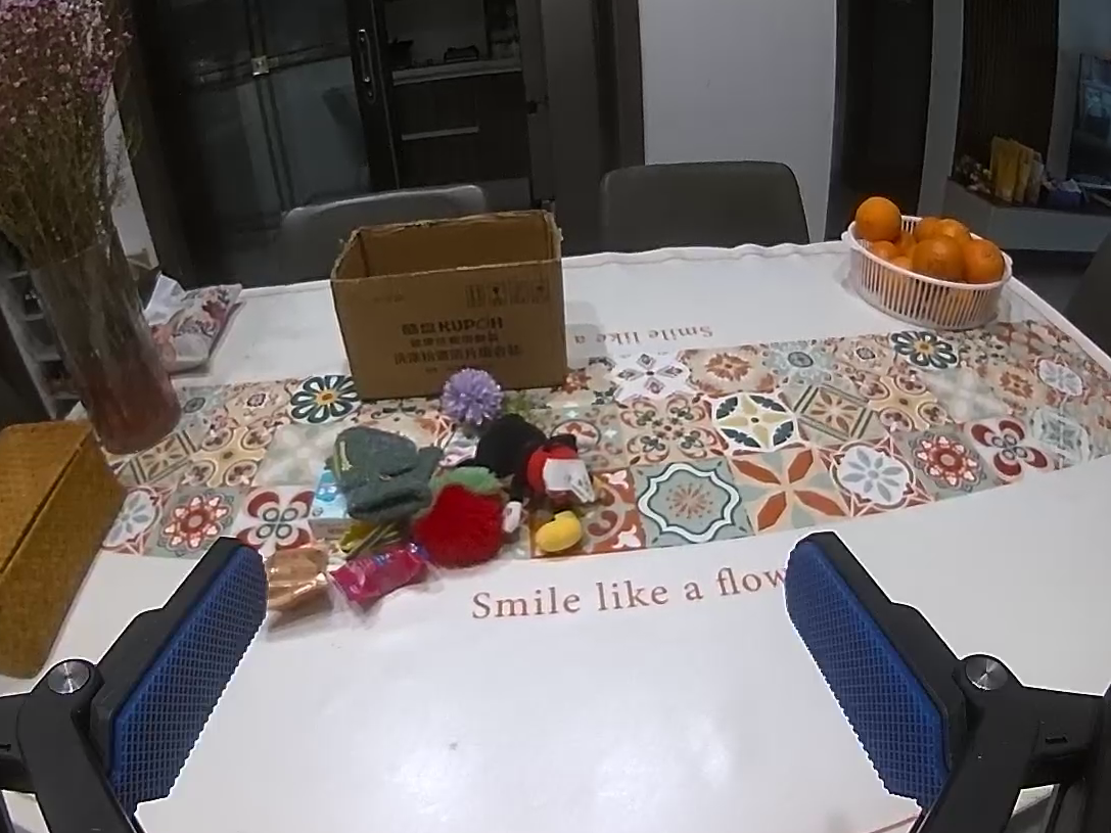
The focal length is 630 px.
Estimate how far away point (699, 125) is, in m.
1.646
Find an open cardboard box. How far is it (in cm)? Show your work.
Location: (453, 303)
Edge pixels: (336, 314), (563, 296)
Apparent span = √((563 − 336)² + (314 − 296)²) = 228 px
Physical span ≈ 23.2 cm
Depth = focal length × physical span ÷ apparent span = 630 × 23.2 ÷ 228 = 64.1 cm
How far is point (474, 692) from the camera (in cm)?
38.5
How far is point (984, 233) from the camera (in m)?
2.192
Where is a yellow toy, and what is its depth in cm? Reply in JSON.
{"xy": [558, 529], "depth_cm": 48.2}
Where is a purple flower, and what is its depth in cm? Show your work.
Location: (466, 394)
Edge pixels: (441, 389), (501, 406)
Apparent span = √((501 − 441)² + (406 − 389)²) = 62 px
Physical span ≈ 6.1 cm
Depth = focal length × physical span ÷ apparent span = 630 × 6.1 ÷ 62 = 62.0 cm
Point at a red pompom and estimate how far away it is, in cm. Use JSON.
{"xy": [458, 523], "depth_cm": 47.1}
